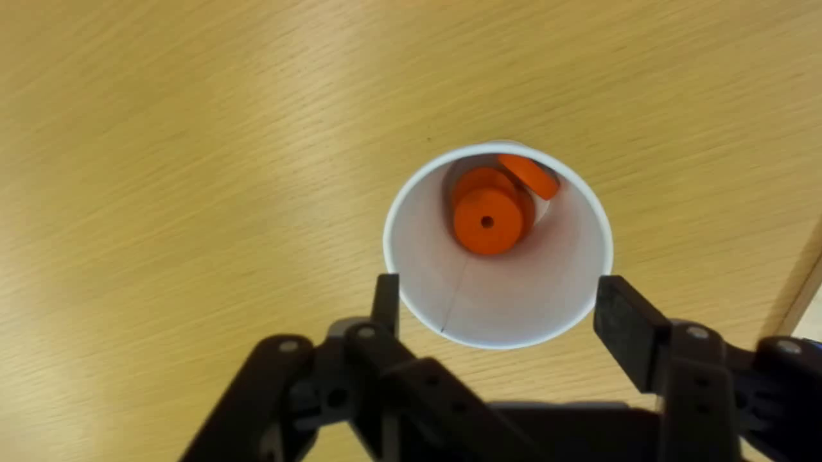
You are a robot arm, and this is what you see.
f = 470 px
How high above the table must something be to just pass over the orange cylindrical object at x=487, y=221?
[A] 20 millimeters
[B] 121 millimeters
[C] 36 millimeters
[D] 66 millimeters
[C] 36 millimeters
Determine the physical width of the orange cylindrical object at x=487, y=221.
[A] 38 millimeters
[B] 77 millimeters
[A] 38 millimeters
